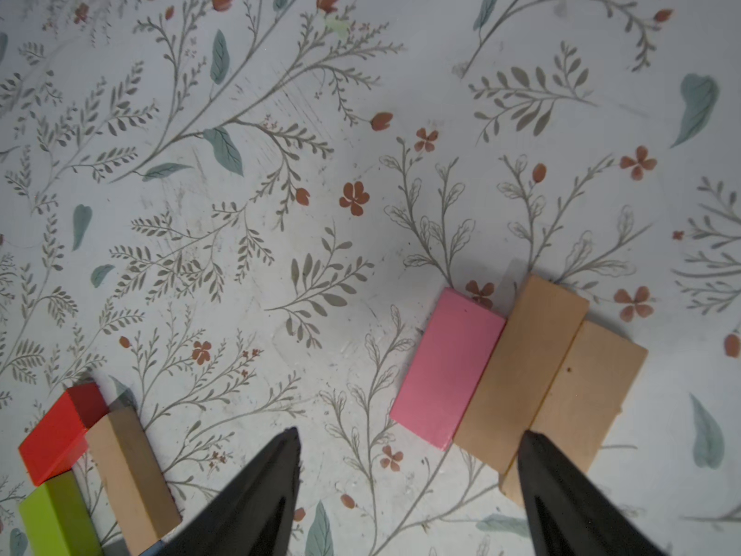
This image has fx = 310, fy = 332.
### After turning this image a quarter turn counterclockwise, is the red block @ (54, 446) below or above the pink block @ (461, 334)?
Below.

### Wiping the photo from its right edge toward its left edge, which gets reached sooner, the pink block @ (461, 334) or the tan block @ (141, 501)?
The pink block.

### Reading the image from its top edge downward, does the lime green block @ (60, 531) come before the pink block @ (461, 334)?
No.

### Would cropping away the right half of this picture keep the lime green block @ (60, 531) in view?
Yes.

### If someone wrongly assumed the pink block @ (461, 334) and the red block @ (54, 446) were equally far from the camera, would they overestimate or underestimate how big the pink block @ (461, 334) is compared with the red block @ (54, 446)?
Overestimate.

